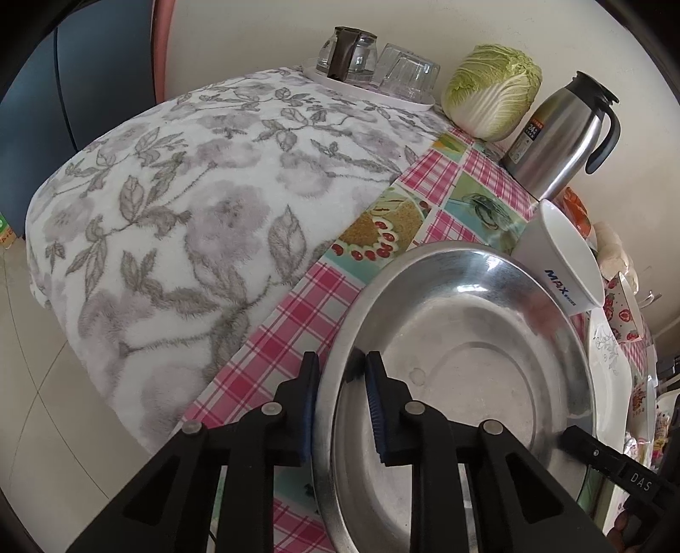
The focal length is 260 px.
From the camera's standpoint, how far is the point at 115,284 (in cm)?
11.7

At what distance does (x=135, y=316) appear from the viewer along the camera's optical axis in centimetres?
11.4

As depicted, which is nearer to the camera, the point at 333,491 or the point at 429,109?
the point at 333,491

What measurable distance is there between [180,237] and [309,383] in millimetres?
126

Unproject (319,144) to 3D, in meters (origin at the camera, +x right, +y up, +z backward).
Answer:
(-0.019, 0.145, -0.226)

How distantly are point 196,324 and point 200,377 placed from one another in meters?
0.029

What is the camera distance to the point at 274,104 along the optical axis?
0.258 meters

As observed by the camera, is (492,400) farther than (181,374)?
Yes

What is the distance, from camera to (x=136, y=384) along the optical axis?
9.8cm

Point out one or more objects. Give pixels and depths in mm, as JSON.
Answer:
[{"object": "white bowl", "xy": [561, 260], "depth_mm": 144}, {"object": "steel plate", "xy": [463, 366], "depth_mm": 145}]

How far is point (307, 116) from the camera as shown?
25.3cm

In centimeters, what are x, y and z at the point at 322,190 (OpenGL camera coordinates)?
(-1.2, 8.0, -19.3)

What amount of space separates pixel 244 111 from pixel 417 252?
263 mm

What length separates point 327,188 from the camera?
0.195 meters

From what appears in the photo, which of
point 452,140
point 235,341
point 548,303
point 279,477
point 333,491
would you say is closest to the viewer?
point 333,491

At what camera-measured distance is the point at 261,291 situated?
0.465 feet

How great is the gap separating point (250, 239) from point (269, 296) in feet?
0.138

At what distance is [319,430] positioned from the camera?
3.28 inches
